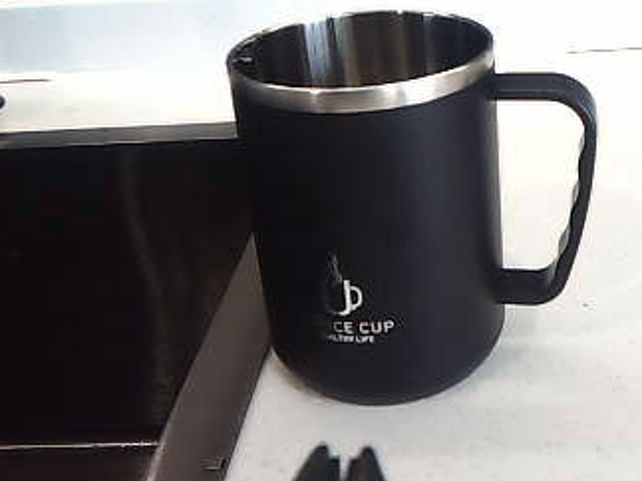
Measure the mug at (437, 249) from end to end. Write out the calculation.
True span ~ 12.7 cm
Endpoints: (398, 11), (459, 380)
Span in the image = sqrt((459 - 398)**2 + (380 - 11)**2) = 374 px
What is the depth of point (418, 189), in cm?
26.0
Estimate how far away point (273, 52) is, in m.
0.30
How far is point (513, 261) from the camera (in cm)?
36.6
